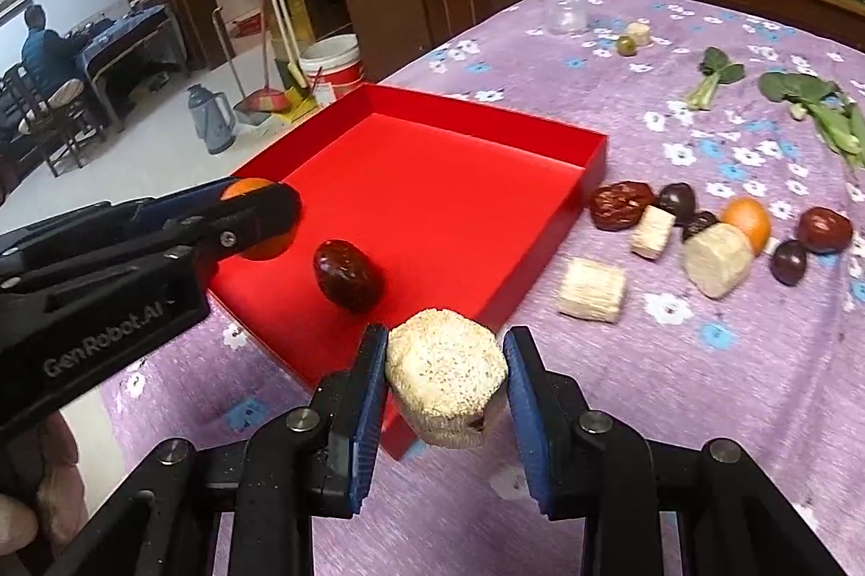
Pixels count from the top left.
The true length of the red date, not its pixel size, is 4.7 cm.
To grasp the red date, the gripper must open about 3.2 cm.
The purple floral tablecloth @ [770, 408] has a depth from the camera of 15.6 cm.
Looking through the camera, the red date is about 23.1 cm away.
